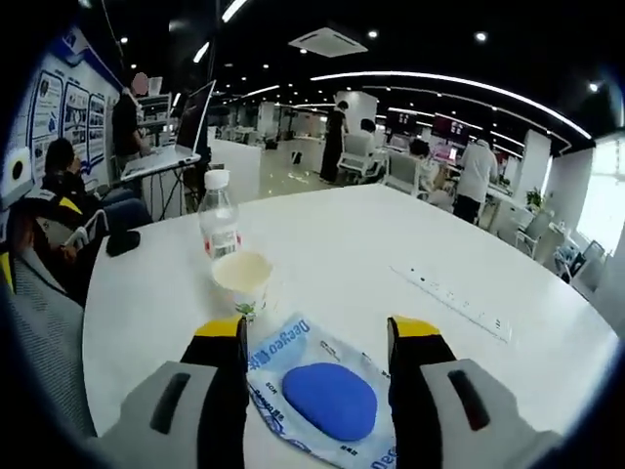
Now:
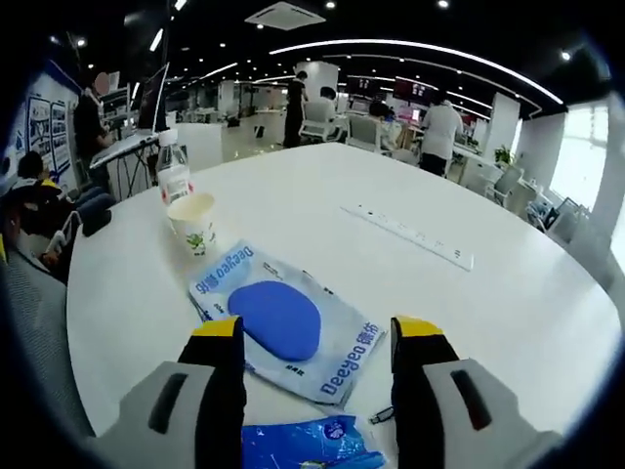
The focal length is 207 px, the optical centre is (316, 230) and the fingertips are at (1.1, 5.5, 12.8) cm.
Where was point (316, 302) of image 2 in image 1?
[374, 386]
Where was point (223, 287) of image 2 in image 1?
[275, 365]
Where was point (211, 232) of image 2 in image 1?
[263, 301]
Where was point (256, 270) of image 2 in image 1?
[312, 348]
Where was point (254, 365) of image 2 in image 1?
[310, 447]
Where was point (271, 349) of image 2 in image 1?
[327, 430]
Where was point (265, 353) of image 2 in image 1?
[320, 434]
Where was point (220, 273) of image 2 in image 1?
[273, 349]
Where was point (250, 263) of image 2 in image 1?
[306, 339]
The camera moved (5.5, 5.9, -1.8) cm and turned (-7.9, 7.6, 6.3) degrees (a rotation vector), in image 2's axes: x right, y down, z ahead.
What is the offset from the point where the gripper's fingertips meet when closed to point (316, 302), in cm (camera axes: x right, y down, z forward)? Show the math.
In image 1: (374, 386)
Lens distortion: too large to triangulate
Depth ≈ 21.9 cm
Right of the camera ≈ 0.0 cm
Down from the camera ≈ 8.0 cm
From the fingertips = (right, down, depth) − fingertips = (0.0, 8.0, 21.9) − (1.1, 5.5, 12.8) = (-1.1, 2.5, 9.1) cm
Between the fingers? no
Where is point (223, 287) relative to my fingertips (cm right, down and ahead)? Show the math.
In image 1: (275, 365)
Lens distortion: too large to triangulate
Depth ≈ 22.5 cm
Right of the camera ≈ -11.3 cm
Down from the camera ≈ 7.0 cm
From the fingertips = (right, down, depth) − fingertips = (-11.3, 7.0, 22.5) − (1.1, 5.5, 12.8) = (-12.4, 1.5, 9.7) cm
Between the fingers? no
